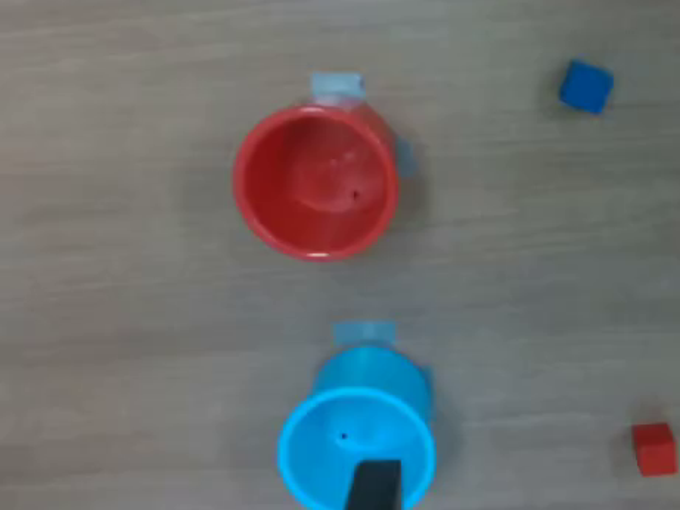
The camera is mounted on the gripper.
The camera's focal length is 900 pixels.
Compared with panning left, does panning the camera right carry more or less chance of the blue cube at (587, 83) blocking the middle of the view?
More.
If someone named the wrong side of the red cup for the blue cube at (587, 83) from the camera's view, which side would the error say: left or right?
Left.
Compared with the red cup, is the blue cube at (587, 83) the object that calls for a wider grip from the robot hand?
No.
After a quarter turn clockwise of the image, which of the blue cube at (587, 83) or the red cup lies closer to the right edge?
The blue cube.
